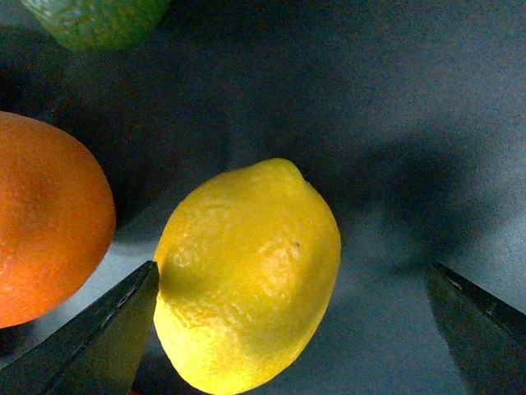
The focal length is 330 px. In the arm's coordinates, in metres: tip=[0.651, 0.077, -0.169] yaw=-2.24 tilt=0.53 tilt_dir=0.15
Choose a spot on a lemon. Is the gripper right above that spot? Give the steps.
Lemon: at (246, 276)
Going straight down, the gripper lands at: (288, 274)
Error right in the image ≈ -0.010 m
Error up in the image ≈ 0.003 m
Image right, in the arm's axes = (cos(yaw), sin(yaw)) = (cos(-2.24), sin(-2.24)) = (-0.620, -0.784)
Image up, in the arm's axes = (-sin(yaw), cos(yaw)) = (0.784, -0.620)
Move = error right * image right + error up * image up = -0.010 * (-0.620, -0.784) + 0.003 * (0.784, -0.620) = (0.009, 0.006) m
Goal = tip + move = (0.651, 0.077) + (0.009, 0.006) = (0.660, 0.083) m
Distance to move = sqrt(0.009^2 + 0.006^2) = 0.011 m
Lined up (within 0.02 m)? 0.011 < 0.02, so yes
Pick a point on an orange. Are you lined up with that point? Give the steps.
Orange: at (42, 223)
Going straight down, the gripper lands at: (288, 274)
Error right in the image ≈ -0.091 m
Error up in the image ≈ 0.009 m
Image right, in the arm's axes = (cos(yaw), sin(yaw)) = (cos(-2.24), sin(-2.24)) = (-0.620, -0.784)
Image up, in the arm's axes = (-sin(yaw), cos(yaw)) = (0.784, -0.620)
Move = error right * image right + error up * image up = -0.091 * (-0.620, -0.784) + 0.009 * (0.784, -0.620) = (0.063, 0.066) m
Goal = tip + move = (0.651, 0.077) + (0.063, 0.066) = (0.714, 0.143) m
Distance to move = sqrt(0.063^2 + 0.066^2) = 0.091 m
Lined up (within 0.02 m)? 0.091 >= 0.02, so no
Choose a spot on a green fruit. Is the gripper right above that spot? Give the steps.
Green fruit: at (91, 20)
Going straight down, the gripper lands at: (288, 274)
Error right in the image ≈ -0.072 m
Error up in the image ≈ 0.080 m
Image right, in the arm's axes = (cos(yaw), sin(yaw)) = (cos(-2.24), sin(-2.24)) = (-0.620, -0.784)
Image up, in the arm's axes = (-sin(yaw), cos(yaw)) = (0.784, -0.620)
Move = error right * image right + error up * image up = -0.072 * (-0.620, -0.784) + 0.080 * (0.784, -0.620) = (0.107, 0.007) m
Goal = tip + move = (0.651, 0.077) + (0.107, 0.007) = (0.758, 0.084) m
Distance to move = sqrt(0.107^2 + 0.007^2) = 0.107 m
Lined up (within 0.02 m)? 0.107 >= 0.02, so no
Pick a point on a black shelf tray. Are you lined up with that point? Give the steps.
Black shelf tray: at (394, 124)
Going straight down, the gripper lands at: (288, 274)
Error right in the image ≈ 0.025 m
Error up in the image ≈ 0.048 m
Image right, in the arm's axes = (cos(yaw), sin(yaw)) = (cos(-2.24), sin(-2.24)) = (-0.620, -0.784)
Image up, in the arm's axes = (-sin(yaw), cos(yaw)) = (0.784, -0.620)
Move = error right * image right + error up * image up = 0.025 * (-0.620, -0.784) + 0.048 * (0.784, -0.620) = (0.022, -0.049) m
Goal = tip + move = (0.651, 0.077) + (0.022, -0.049) = (0.673, 0.028) m
Distance to move = sqrt(0.022^2 + (-0.049)^2) = 0.054 m
Lined up (within 0.02 m)? 0.054 >= 0.02, so no
